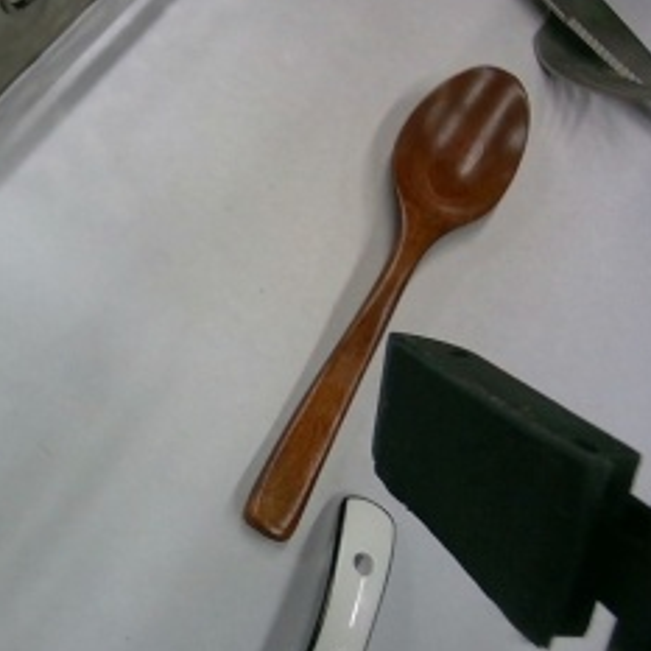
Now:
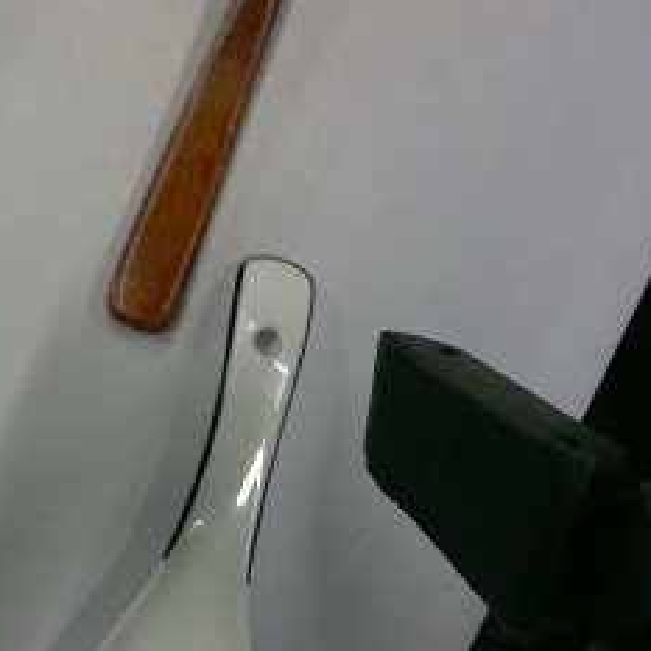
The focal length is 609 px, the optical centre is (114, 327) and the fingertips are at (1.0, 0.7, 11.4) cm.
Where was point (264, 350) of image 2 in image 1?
[359, 569]
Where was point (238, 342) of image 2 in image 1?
[341, 558]
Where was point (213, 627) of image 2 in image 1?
out of view
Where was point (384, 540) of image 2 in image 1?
out of view
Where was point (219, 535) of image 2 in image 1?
out of view
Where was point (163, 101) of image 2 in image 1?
[296, 373]
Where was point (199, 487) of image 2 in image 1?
out of view
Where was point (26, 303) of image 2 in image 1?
[181, 498]
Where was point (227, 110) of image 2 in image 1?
[344, 389]
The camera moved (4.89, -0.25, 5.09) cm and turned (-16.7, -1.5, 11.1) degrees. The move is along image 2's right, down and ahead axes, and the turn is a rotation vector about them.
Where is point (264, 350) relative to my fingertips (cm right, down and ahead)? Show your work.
In image 1: (359, 569)
Lens distortion: small
With the camera's turn undone = (359, 569) rotated by (16.7, 1.5, -11.1) degrees = (387, 333)
Disparity in x = 387 - 264 = 123 px
Pixels from centre = 387 - 114 = 273 px
Depth = (focal length * move right - pixels from centre * move ahead) / disparity = (609 * 4.89 - 273 * 5.09) / 123 = (2978.01 - 1389.57) / 123 = 1588.44 / 123 = 12.9 cm
Right of the camera = (x - centre x) * depth / focal length = (264 - 114) * 12.9 / 609 = 3.2 cm
Down from the camera = (y - centre y) * depth / focal length = (350 - 327) * 12.9 / 609 = 0.5 cm
Offset = (right, down, depth) - fingertips = (3.2, 0.5, 12.9) - (1.0, 0.7, 11.4) = (2.2, -0.2, 1.5) cm
Between the fingers? no
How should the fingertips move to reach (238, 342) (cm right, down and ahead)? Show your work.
In image 1: (341, 558)
Lens distortion: small
With the camera's turn undone = (341, 558) rotated by (16.7, 1.5, -11.1) degrees = (369, 326)
Disparity in x = 369 - 238 = 131 px
Pixels from centre = 369 - 114 = 255 px
Depth = (focal length * move right - pixels from centre * move ahead) / disparity = (609 * 4.89 - 255 * 5.09) / 131 = (2978.01 - 1297.95) / 131 = 1680.06 / 131 = 12.8 cm
Right of the camera = (x - centre x) * depth / focal length = (238 - 114) * 12.8 / 609 = 2.6 cm
Down from the camera = (y - centre y) * depth / focal length = (342 - 327) * 12.8 / 609 = 0.3 cm
Offset = (right, down, depth) - fingertips = (2.6, 0.3, 12.8) - (1.0, 0.7, 11.4) = (1.6, -0.4, 1.4) cm
Between the fingers? no
